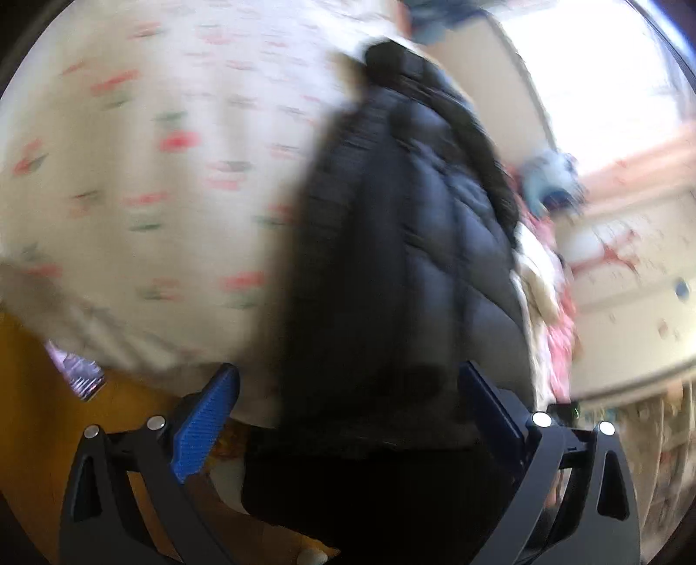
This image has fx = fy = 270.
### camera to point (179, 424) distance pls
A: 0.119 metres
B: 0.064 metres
B

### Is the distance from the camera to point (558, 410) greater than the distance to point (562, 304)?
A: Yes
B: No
B

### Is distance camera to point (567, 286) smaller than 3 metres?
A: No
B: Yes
B

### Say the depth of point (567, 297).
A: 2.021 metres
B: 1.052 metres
B

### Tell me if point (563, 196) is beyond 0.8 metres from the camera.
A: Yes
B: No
A

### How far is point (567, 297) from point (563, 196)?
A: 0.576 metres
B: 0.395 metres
A

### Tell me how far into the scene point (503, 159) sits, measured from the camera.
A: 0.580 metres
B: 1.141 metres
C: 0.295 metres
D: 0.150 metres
B

